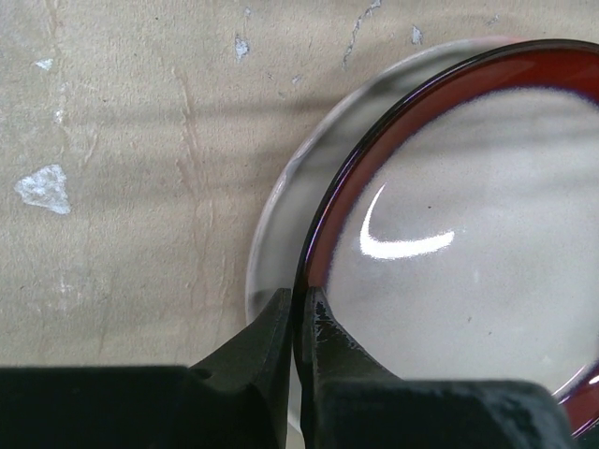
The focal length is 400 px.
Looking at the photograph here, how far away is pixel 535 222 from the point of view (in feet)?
0.571

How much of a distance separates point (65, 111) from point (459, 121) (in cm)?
14.0

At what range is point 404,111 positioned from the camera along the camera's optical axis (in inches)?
5.38

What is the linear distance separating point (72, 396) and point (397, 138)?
13.2 cm

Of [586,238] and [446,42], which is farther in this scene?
[586,238]

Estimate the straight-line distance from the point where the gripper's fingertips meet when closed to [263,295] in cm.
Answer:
2.4

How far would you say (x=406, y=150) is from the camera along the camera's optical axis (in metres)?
0.150

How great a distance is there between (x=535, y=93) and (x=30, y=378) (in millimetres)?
176

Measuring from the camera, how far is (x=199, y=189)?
15.7 cm

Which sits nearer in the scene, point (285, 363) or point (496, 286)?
point (285, 363)

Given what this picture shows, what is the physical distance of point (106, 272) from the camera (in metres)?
0.157

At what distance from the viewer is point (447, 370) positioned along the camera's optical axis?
0.607 feet

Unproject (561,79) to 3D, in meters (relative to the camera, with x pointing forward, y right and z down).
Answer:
(0.150, 0.102, -0.056)

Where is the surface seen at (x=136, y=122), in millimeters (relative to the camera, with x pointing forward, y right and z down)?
(146, -58, -36)

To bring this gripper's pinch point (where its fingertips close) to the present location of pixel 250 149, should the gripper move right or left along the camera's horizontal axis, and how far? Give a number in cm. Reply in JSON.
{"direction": "left", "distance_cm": 2.0}

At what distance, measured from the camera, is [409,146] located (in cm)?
14.9

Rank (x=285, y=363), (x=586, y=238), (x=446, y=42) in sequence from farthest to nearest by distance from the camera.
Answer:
1. (x=586, y=238)
2. (x=446, y=42)
3. (x=285, y=363)

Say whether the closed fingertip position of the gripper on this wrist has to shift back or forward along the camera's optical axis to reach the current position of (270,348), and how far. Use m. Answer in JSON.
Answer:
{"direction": "back", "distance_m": 0.060}

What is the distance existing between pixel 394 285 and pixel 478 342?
58 millimetres

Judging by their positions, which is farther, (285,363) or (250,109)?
(250,109)

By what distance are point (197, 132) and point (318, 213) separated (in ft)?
0.180

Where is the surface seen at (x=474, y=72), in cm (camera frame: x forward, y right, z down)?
(13.7, 6.1, -5.3)

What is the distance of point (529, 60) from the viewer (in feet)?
0.462

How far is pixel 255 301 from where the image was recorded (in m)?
0.166

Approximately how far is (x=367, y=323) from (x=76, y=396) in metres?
0.145

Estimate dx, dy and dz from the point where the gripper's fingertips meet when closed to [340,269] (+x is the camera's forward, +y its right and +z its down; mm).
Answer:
(9, 15, -9)

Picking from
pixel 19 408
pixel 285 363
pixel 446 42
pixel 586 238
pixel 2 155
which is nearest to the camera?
pixel 19 408
